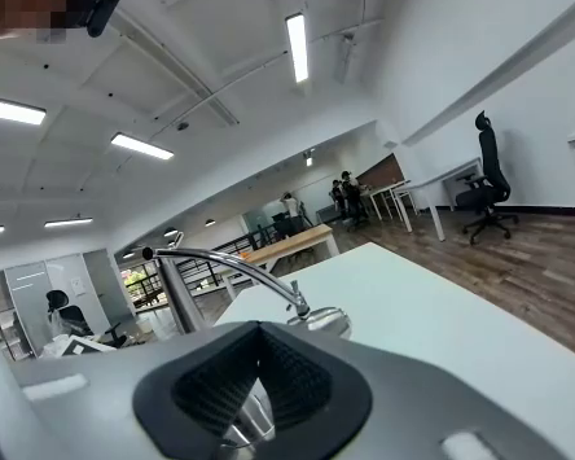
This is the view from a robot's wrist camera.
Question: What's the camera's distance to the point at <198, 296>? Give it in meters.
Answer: 4.441 meters

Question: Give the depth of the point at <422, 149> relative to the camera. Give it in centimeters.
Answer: 296.8 centimeters

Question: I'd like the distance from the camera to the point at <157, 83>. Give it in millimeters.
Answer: 2060 millimeters

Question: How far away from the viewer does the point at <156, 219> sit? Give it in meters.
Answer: 4.330 meters

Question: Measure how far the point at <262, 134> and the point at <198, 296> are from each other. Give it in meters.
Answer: 4.136 meters

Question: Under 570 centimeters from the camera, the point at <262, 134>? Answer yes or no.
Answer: Yes

